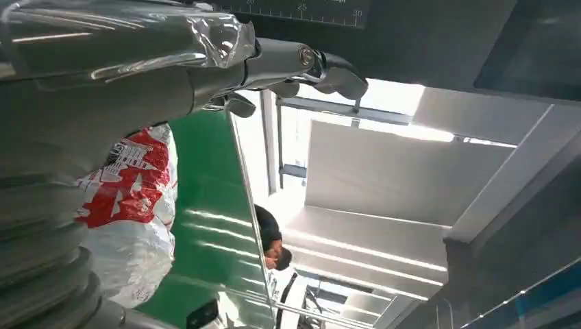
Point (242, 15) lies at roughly 0.298 metres from the camera.
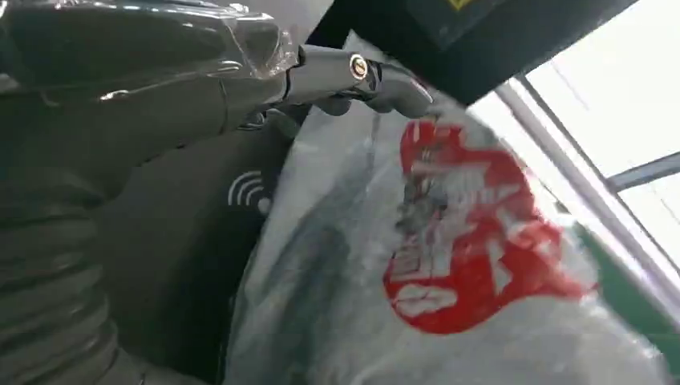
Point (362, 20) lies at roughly 0.308 metres from the camera.
